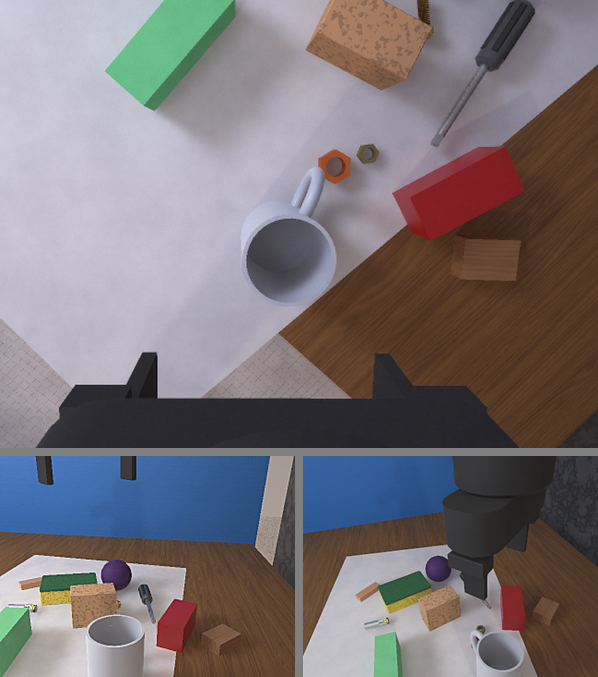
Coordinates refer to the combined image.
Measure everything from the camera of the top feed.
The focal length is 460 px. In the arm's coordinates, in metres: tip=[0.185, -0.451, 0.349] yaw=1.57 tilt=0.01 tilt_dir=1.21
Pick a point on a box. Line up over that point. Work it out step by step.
Box: pixel (368, 36)
Where the gripper would land: (248, 242)
Error right in the picture ≈ 0.083 m
Error up in the picture ≈ 0.164 m
Picture right, in the arm's axes = (cos(yaw), sin(yaw)) = (cos(1.57), sin(1.57)) = (0.001, 1.000)
Picture up, in the arm's axes = (-sin(yaw), cos(yaw)) = (-1.000, 0.001)
Move = error right × picture right + error up × picture up = 0.083 × (0.001, 1.000) + 0.164 × (-1.000, 0.001) = (-0.164, 0.083) m
Goal = tip + move = (0.185, -0.451) + (-0.164, 0.083) = (0.021, -0.368) m
Length of the move = √((-0.164)² + 0.083²) = 0.184 m
Lined up already (within 0.02 m)? 0.184 ≥ 0.02, so no
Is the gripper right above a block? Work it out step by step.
Block: pixel (173, 38)
Where the gripper would land: (248, 242)
Error right in the picture ≈ -0.058 m
Error up in the picture ≈ 0.162 m
Picture right, in the arm's axes = (cos(yaw), sin(yaw)) = (cos(1.57), sin(1.57)) = (0.001, 1.000)
Picture up, in the arm's axes = (-sin(yaw), cos(yaw)) = (-1.000, 0.001)
Move = error right × picture right + error up × picture up = -0.058 × (0.001, 1.000) + 0.162 × (-1.000, 0.001) = (-0.162, -0.058) m
Goal = tip + move = (0.185, -0.451) + (-0.162, -0.058) = (0.023, -0.509) m
Length of the move = √((-0.162)² + (-0.058)²) = 0.172 m
Lined up (within 0.02 m)? 0.172 ≥ 0.02, so no
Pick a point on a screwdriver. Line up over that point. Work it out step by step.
Screwdriver: pixel (491, 55)
Where the gripper would land: (248, 242)
Error right in the picture ≈ 0.198 m
Error up in the picture ≈ 0.163 m
Picture right, in the arm's axes = (cos(yaw), sin(yaw)) = (cos(1.57), sin(1.57)) = (0.001, 1.000)
Picture up, in the arm's axes = (-sin(yaw), cos(yaw)) = (-1.000, 0.001)
Move = error right × picture right + error up × picture up = 0.198 × (0.001, 1.000) + 0.163 × (-1.000, 0.001) = (-0.163, 0.198) m
Goal = tip + move = (0.185, -0.451) + (-0.163, 0.198) = (0.022, -0.253) m
Length of the move = √((-0.163)² + 0.198²) = 0.256 m
Lined up already (within 0.02 m)? 0.256 ≥ 0.02, so no
